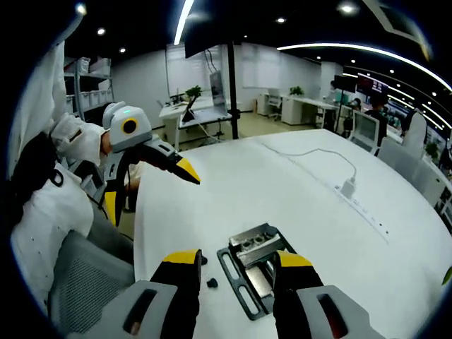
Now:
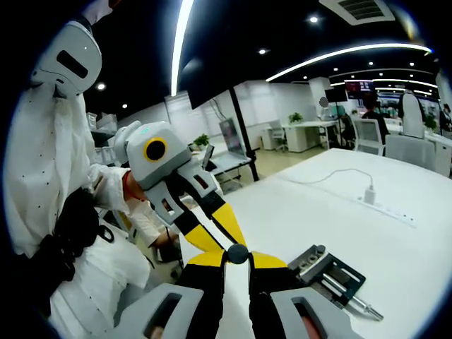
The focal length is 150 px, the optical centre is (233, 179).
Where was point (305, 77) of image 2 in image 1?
[319, 57]
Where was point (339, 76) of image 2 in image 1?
[354, 69]
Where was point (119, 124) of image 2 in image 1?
[112, 69]
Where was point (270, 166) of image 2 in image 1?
[255, 129]
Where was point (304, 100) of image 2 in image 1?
[310, 78]
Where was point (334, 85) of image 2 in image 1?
[346, 74]
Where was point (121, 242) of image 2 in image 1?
[69, 186]
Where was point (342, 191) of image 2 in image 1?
[321, 173]
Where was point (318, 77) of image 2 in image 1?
[333, 62]
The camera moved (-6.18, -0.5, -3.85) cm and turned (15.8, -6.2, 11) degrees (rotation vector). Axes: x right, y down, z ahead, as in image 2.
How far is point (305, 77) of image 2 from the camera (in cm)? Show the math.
Same point in image 1: (319, 57)
Lens distortion: too large to triangulate
Estimated depth: about 453.0 cm
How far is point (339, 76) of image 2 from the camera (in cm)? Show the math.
Same point in image 1: (354, 69)
Lens distortion: too large to triangulate
Estimated depth: about 369.4 cm
